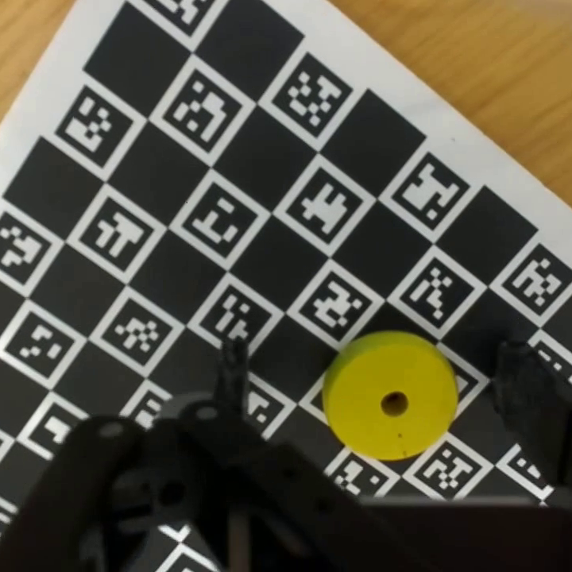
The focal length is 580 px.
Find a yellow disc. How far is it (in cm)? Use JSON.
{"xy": [389, 394], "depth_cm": 16.4}
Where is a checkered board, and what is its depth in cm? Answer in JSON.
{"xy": [230, 187], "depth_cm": 15.4}
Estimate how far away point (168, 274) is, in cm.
16.0
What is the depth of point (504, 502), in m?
0.10
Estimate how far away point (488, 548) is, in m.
0.09
